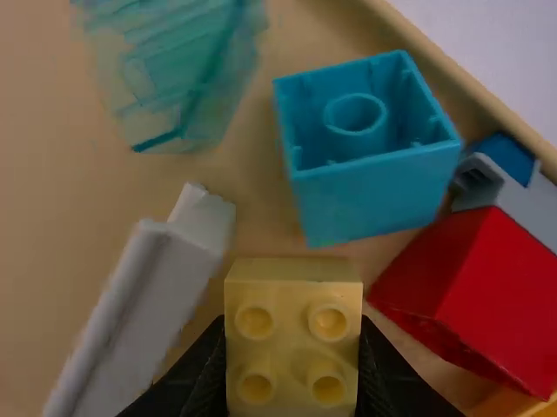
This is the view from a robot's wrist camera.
The real-world distance between the blue block near <374, 192> and the pale yellow block near <293, 326> is approximately 3.5 cm.
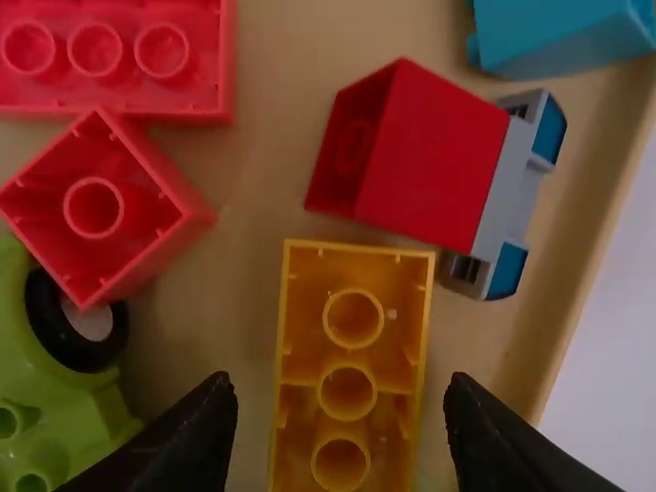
The real-world distance between the red square brick near <98, 210> and the yellow brick near <354, 354> is approximately 6.7 cm.
